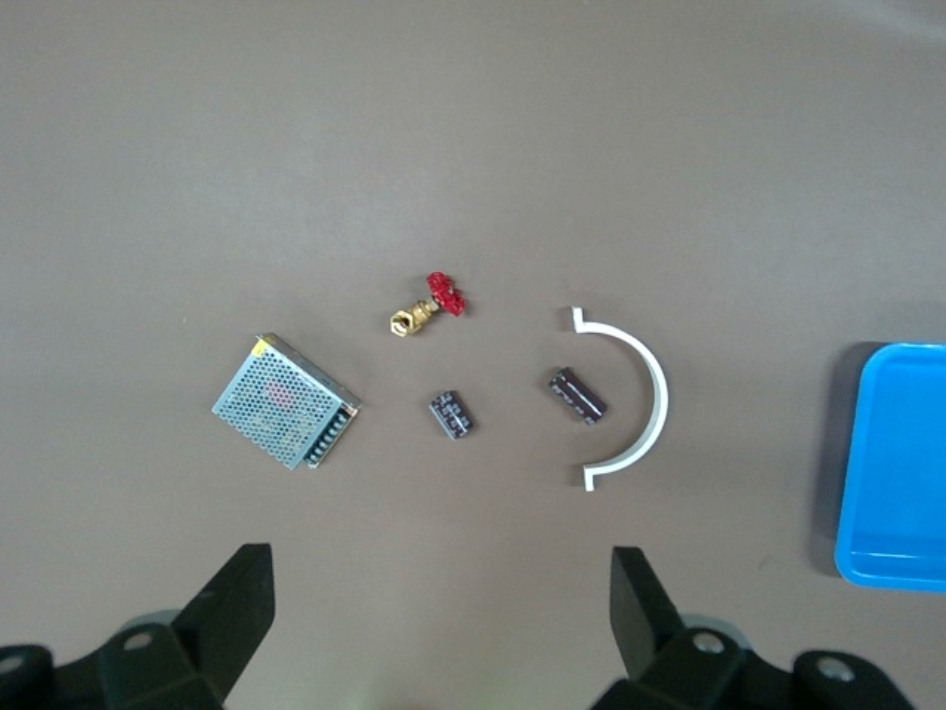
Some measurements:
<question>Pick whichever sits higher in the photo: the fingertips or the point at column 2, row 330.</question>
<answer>The point at column 2, row 330 is higher in the photo.</answer>
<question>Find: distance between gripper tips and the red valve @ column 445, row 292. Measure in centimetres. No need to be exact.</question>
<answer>The fingertips are 43 cm from the red valve @ column 445, row 292.</answer>
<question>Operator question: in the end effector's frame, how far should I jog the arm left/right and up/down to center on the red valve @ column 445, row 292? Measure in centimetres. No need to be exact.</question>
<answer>The in-plane displacement from the gripper axis to the red valve @ column 445, row 292 amounts to 2 cm left and 9 cm up.</answer>
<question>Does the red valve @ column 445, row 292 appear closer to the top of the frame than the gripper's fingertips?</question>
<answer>Yes.</answer>
